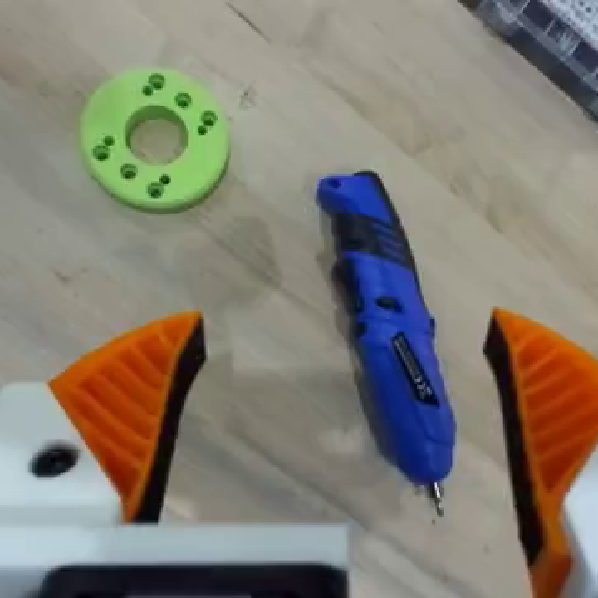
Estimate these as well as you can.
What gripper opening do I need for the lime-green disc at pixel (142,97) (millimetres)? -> ~88 mm
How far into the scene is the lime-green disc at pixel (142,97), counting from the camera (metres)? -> ~0.377 m
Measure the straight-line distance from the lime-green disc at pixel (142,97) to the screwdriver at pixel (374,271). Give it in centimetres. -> ~18.0 cm
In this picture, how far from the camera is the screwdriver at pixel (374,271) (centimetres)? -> ~37.3 cm
